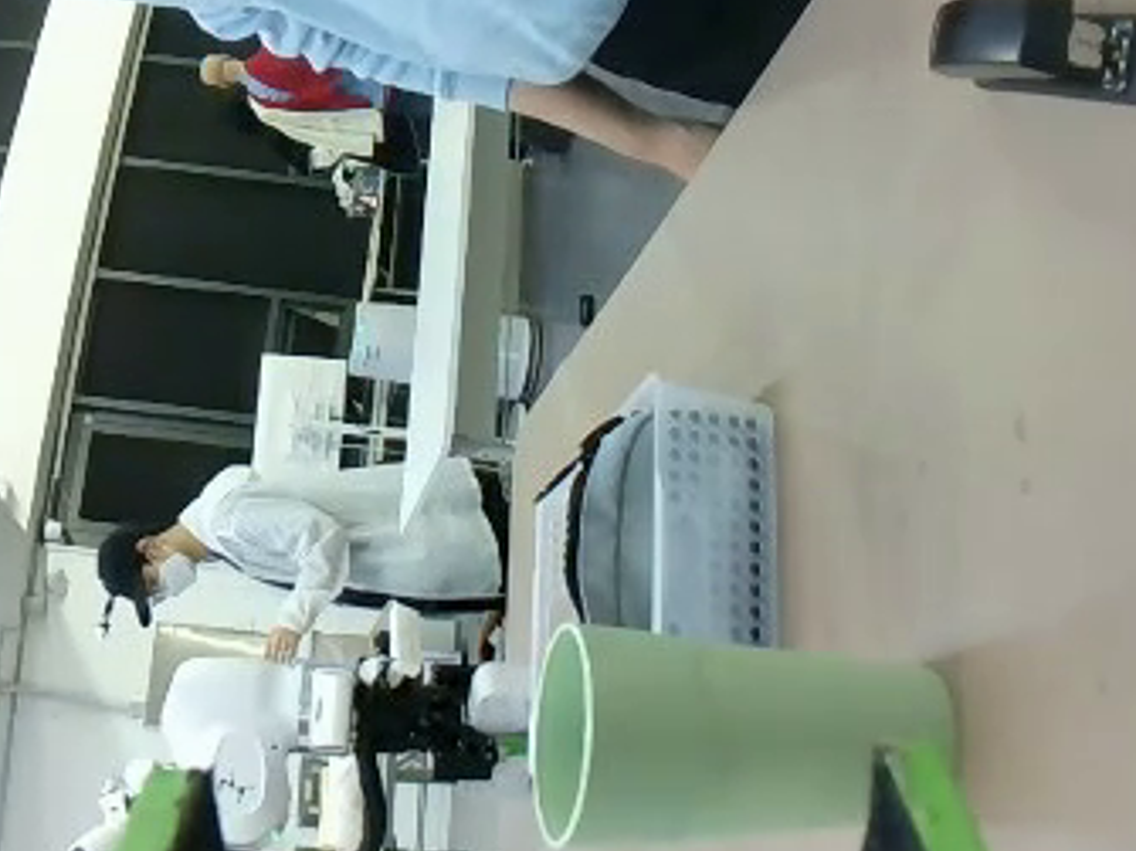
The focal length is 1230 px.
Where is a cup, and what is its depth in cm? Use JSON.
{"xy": [730, 737], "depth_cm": 43.1}
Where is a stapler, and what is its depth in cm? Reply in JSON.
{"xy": [1046, 49], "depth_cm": 36.0}
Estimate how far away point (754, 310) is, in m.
0.730
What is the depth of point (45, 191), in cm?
552.6
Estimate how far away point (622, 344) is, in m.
1.016
